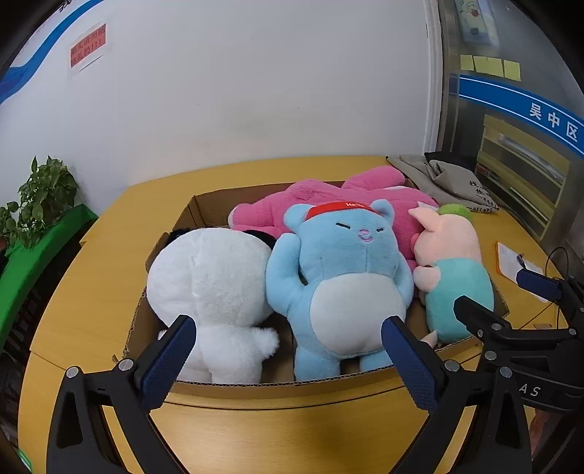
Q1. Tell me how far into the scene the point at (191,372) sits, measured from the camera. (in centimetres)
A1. 19.0 cm

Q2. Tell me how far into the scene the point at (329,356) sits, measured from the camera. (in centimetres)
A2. 19.3 cm

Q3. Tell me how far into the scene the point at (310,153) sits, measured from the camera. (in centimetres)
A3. 80.4 cm

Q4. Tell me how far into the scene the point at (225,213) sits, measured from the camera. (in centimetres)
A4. 43.3 cm

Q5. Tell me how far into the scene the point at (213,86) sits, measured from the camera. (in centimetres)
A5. 59.5 cm

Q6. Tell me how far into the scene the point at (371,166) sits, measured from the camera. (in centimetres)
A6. 71.8 cm

